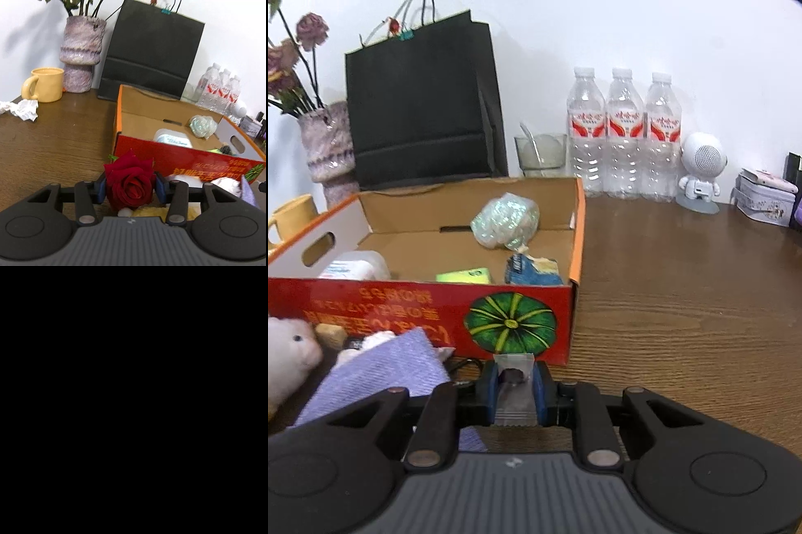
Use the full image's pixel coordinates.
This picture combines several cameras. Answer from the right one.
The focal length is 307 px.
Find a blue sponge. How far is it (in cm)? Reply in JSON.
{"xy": [531, 269], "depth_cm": 26.5}
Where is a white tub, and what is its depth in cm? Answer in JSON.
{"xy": [359, 267], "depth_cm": 26.6}
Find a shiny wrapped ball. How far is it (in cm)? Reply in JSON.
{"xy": [507, 222], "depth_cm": 32.3}
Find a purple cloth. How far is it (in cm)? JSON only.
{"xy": [383, 378], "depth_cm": 16.4}
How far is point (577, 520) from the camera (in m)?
0.039
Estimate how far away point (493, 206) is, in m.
0.331
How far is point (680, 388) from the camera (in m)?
0.184
